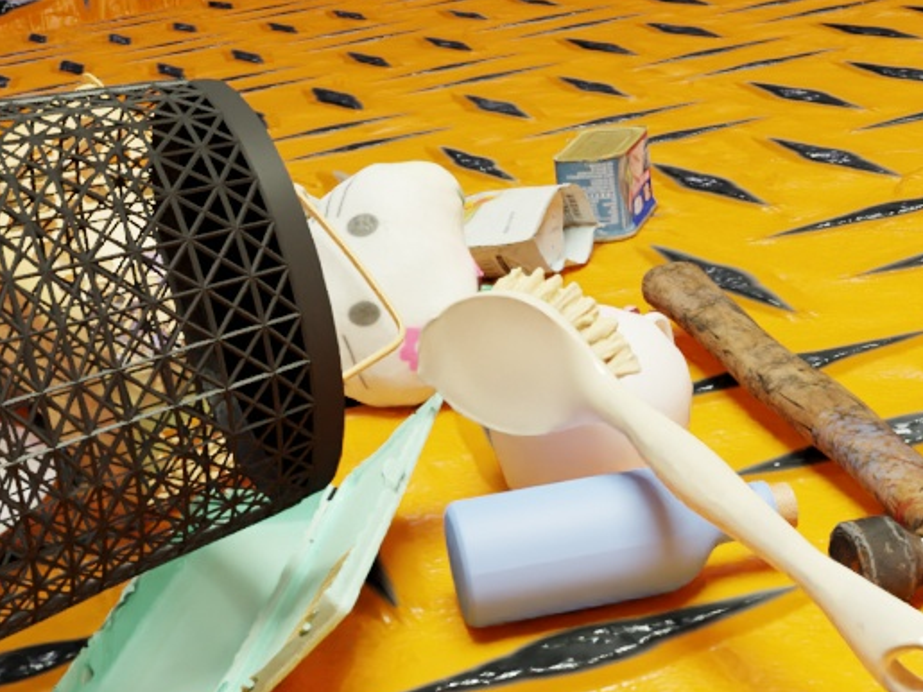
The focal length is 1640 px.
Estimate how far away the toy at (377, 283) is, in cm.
87.2
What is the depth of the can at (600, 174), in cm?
111.1
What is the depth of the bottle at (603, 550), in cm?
62.2
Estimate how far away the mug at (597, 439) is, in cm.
73.1
